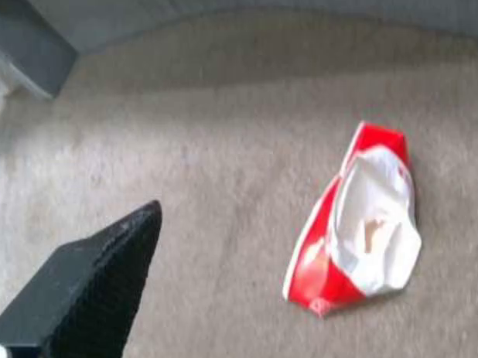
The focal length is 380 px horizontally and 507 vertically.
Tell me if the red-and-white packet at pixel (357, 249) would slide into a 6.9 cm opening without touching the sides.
no

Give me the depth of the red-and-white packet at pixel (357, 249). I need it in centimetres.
approx. 35.3 cm

